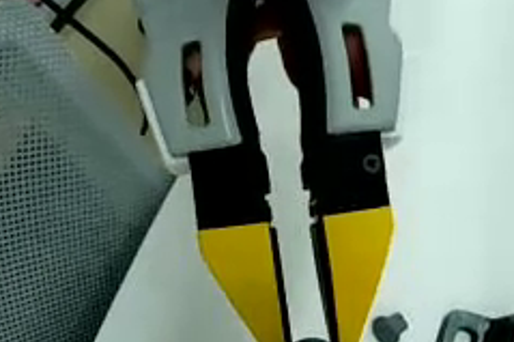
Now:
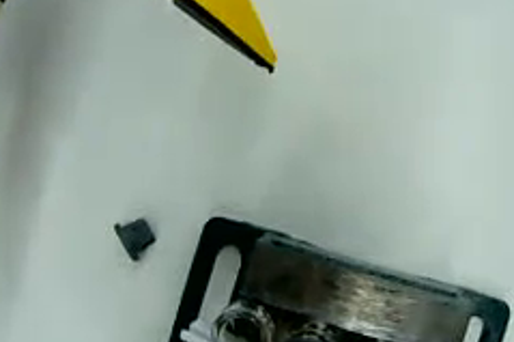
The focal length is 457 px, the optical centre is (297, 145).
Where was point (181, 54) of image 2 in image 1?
[411, 189]
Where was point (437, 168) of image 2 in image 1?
out of view
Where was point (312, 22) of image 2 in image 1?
[498, 174]
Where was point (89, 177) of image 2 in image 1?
hidden
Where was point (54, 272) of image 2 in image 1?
out of view
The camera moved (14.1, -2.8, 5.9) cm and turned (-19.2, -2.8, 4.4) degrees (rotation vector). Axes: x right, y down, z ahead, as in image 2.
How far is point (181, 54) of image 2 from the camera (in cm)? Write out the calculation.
Match in image 1: (411, 189)
Lens distortion: small
With the camera's turn undone = (411, 189) rotated by (19.2, 2.8, -4.4) degrees = (436, 23)
Disparity in x = 436 - 181 = 255 px
Pixels from centre = 436 - 297 = 139 px
Depth = (focal length · move right - pixels from centre · move ahead) / disparity = (457 · 14.1 - 139 · 5.9) / 255 = (6443.7 - 820.1) / 255 = 5623.6 / 255 = 22.1 cm
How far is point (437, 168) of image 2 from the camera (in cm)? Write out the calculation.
Match in image 1: out of view, so can't triangulate
Estimated depth ≈ 19.2 cm
